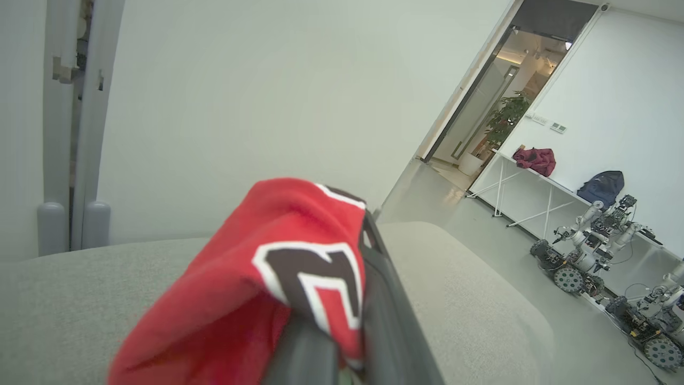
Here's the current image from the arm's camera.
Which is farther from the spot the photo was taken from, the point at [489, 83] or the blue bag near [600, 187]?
The farther one is the point at [489, 83].
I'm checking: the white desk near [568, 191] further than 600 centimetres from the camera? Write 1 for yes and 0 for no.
0
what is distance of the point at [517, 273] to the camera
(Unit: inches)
86 inches from the camera.
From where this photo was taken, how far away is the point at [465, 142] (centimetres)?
Somewhere near 436 centimetres.
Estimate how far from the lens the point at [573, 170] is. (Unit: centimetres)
Roughly 275 centimetres from the viewpoint.
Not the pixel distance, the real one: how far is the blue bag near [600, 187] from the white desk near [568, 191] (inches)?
Somewhere around 11 inches.
